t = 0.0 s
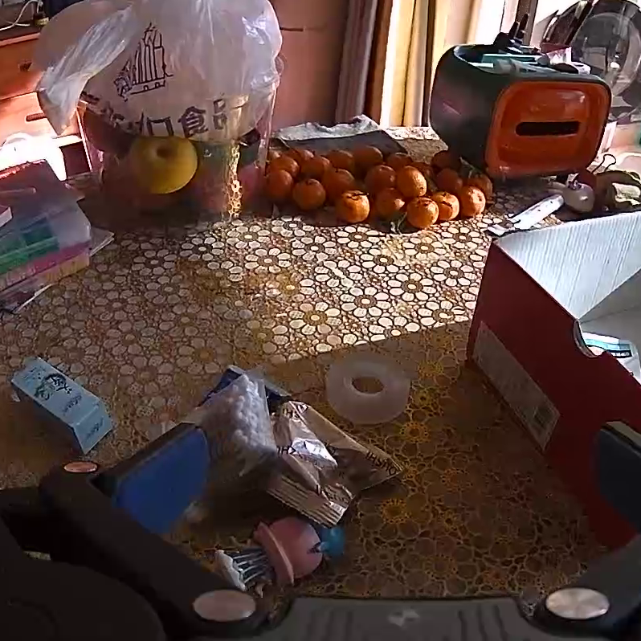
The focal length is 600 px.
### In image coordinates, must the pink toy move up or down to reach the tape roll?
up

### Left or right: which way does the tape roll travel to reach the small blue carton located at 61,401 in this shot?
left

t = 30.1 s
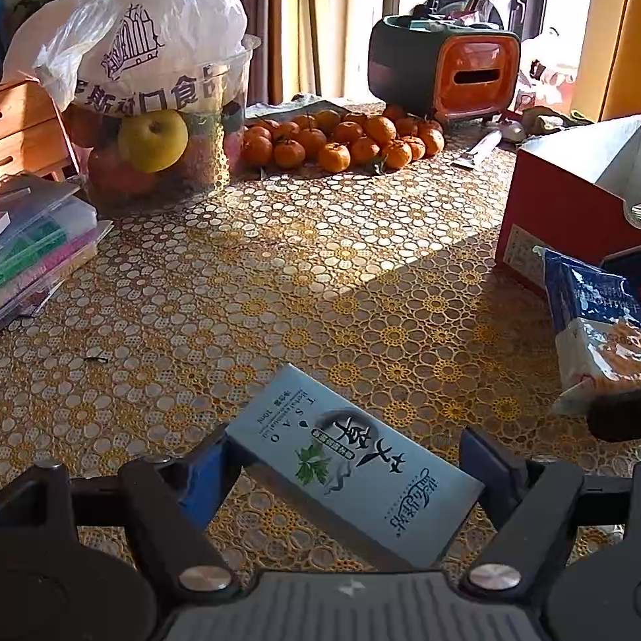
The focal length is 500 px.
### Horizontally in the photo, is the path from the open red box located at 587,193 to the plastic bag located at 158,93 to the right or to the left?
left

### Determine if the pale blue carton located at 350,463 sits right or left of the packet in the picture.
left

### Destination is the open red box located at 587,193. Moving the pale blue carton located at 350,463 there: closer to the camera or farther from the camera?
farther

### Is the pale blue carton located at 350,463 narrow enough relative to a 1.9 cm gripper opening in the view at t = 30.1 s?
nope

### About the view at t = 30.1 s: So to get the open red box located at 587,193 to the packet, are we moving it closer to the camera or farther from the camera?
closer

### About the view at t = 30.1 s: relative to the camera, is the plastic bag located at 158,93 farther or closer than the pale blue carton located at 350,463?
farther

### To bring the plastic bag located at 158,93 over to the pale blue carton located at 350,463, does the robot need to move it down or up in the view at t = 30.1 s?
down

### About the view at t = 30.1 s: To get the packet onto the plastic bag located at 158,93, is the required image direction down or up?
up

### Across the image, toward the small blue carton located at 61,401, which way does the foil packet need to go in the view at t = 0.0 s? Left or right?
left

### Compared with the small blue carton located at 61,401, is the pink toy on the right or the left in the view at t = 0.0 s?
right

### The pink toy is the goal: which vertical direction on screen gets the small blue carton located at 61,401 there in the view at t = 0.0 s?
down

